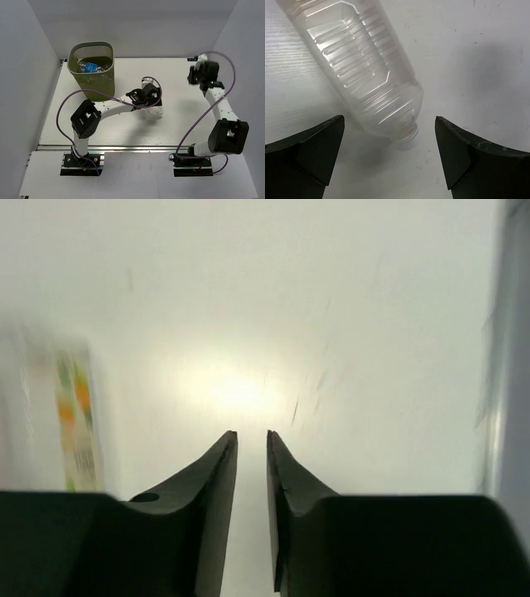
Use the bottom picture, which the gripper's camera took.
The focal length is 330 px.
[INFO] remaining stroke from the fingertips to the rail located at (498, 365): 170 mm.
[INFO] the rail located at (498, 365) lateral position vs fingertips: 256 mm to the right.
